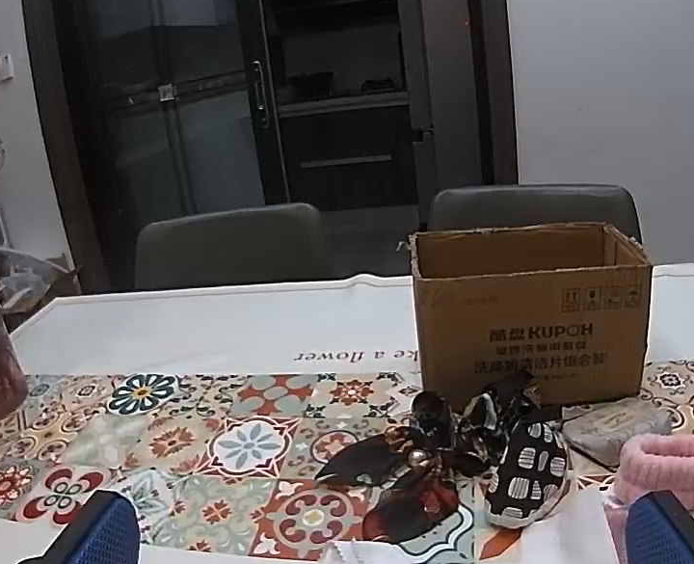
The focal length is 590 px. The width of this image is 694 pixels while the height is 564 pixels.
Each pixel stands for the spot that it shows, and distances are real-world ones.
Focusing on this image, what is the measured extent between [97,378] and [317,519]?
44.0 centimetres

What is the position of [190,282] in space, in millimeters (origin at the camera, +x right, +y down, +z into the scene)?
(-288, -1, 1064)

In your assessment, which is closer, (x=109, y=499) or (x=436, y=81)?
(x=109, y=499)

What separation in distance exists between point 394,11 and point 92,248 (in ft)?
8.197

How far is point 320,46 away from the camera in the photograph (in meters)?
3.775

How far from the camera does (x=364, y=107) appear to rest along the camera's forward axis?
3547 mm

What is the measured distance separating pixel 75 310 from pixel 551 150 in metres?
1.316

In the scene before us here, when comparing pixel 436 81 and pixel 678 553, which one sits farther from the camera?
pixel 436 81

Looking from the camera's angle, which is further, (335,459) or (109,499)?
(335,459)

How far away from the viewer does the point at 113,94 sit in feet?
6.239

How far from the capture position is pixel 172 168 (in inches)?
77.50

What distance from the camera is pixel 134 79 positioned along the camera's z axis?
1.867 metres

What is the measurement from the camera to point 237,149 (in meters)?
1.913

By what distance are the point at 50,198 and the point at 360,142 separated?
6.992ft

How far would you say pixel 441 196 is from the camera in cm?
101.2

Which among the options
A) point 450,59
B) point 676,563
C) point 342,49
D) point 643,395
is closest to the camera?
point 676,563

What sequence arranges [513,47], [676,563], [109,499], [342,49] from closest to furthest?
[676,563] < [109,499] < [513,47] < [342,49]

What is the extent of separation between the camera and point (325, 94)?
3.822 m

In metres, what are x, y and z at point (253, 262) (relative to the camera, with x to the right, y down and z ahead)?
(-0.165, -0.035, 1.047)

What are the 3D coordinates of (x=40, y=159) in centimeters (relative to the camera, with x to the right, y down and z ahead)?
(-110.0, -45.4, 190.3)

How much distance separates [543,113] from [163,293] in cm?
115.5

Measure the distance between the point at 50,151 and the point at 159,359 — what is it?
1.461 meters

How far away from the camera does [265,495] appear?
1.694 ft
